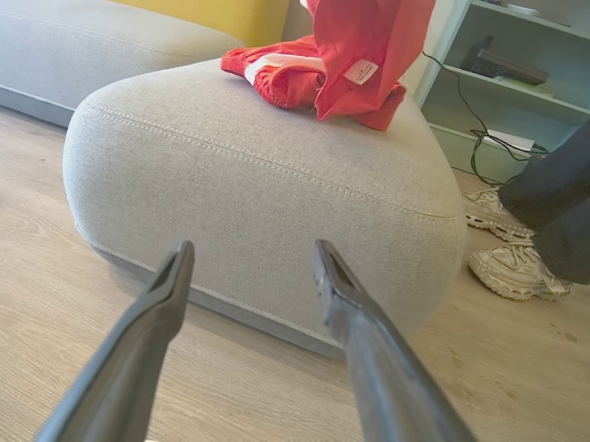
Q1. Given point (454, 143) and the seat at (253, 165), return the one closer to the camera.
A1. the seat at (253, 165)

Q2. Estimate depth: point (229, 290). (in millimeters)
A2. 428mm

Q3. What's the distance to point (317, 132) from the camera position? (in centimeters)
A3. 38.2cm

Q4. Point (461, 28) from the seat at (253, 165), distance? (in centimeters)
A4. 140.0cm

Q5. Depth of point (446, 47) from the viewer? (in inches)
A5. 50.7in

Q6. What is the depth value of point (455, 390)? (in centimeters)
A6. 56.7cm

